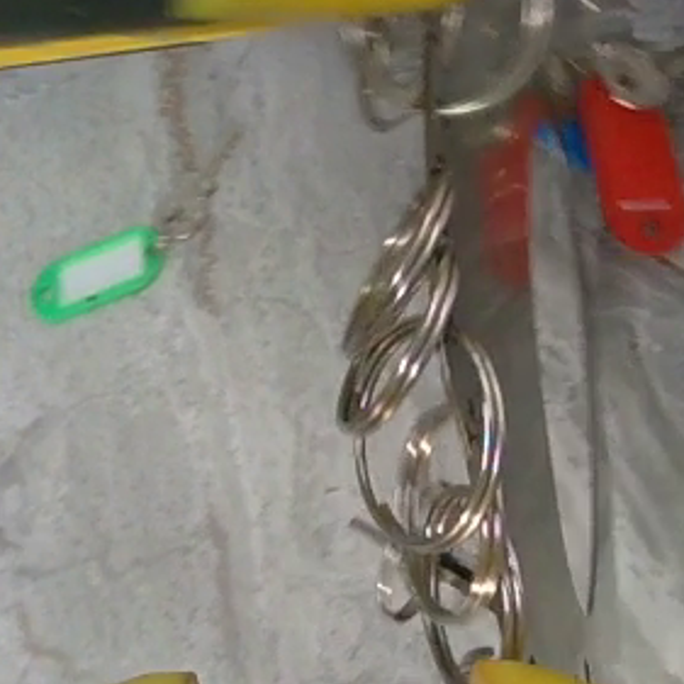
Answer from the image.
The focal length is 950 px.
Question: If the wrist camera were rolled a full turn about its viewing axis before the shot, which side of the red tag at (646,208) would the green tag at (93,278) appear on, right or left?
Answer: Left

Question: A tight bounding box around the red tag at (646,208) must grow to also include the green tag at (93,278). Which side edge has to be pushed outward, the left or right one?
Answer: Left

